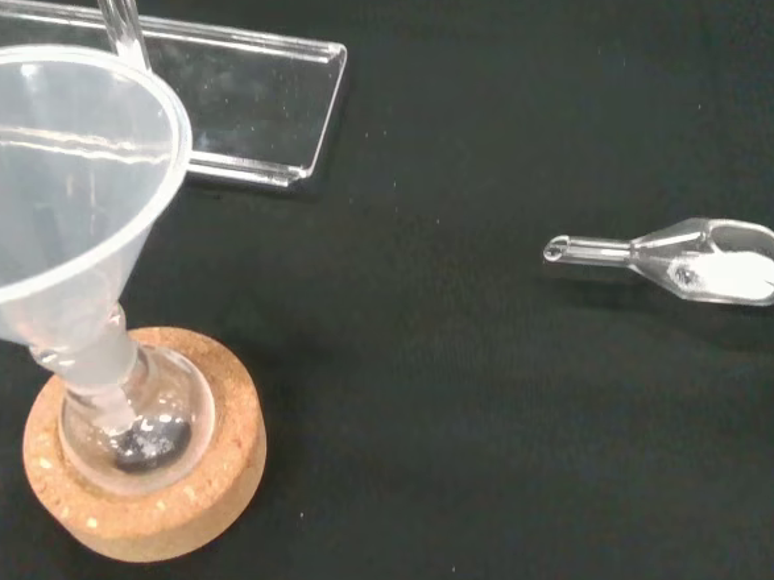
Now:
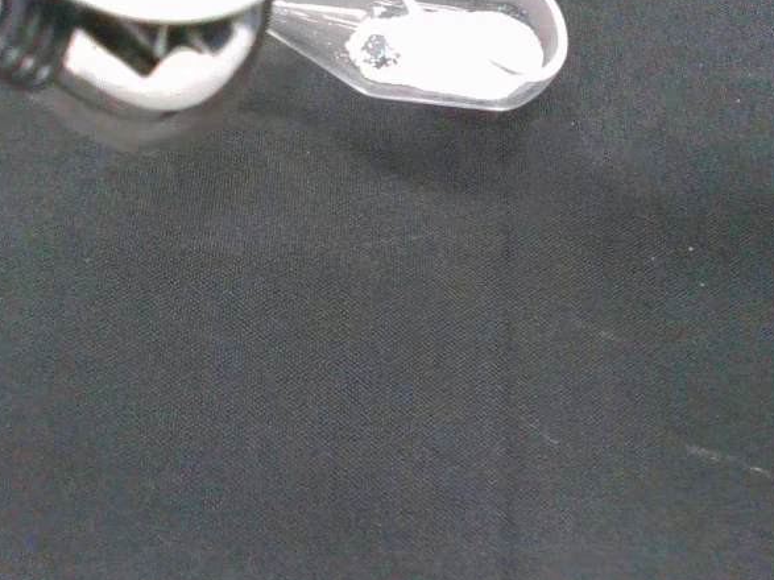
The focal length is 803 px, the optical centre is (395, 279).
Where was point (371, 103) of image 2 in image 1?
[684, 302]
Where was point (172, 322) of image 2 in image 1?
[603, 422]
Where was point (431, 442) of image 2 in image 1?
[761, 488]
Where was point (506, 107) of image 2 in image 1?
[767, 303]
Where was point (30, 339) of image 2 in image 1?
[534, 430]
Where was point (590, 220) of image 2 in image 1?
out of view
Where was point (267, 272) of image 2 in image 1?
[647, 395]
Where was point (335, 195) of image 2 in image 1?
[675, 354]
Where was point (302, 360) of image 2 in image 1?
[678, 443]
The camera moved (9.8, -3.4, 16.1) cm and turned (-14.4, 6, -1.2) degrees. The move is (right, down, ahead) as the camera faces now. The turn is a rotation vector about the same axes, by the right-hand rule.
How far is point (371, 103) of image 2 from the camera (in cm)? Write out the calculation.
Match in image 1: (684, 302)
Lens distortion: small
With the camera's turn undone = (684, 302) rotated by (14.4, -6, 1.2) degrees = (599, 105)
Shift in x = 599 - 371 = 228 px
Pixels from centre = 599 - 395 = 204 px
Depth = (focal length · move right - pixels from centre · move ahead) / shift = (803 · 9.8 - 204 · 16.1) / 228 = (7869.4 - 3284.4) / 228 = 4585 / 228 = 20.1 cm
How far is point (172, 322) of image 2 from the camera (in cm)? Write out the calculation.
Match in image 1: (603, 422)
Lens distortion: small
With the camera's turn undone = (603, 422) rotated by (14.4, -6, 1.2) degrees = (512, 221)
Shift in x = 512 - 172 = 340 px
Pixels from centre = 512 - 395 = 117 px
Depth = (focal length · move right - pixels from centre · move ahead) / shift = (803 · 9.8 - 117 · 16.1) / 340 = (7869.4 - 1883.7) / 340 = 5985.7 / 340 = 17.6 cm
